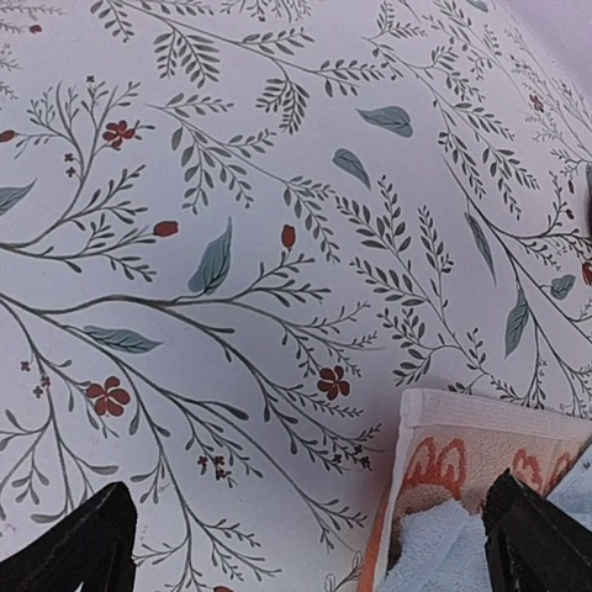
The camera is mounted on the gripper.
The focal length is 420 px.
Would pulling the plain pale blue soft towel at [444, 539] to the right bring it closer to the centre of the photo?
no
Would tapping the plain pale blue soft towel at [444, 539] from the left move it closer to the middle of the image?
no
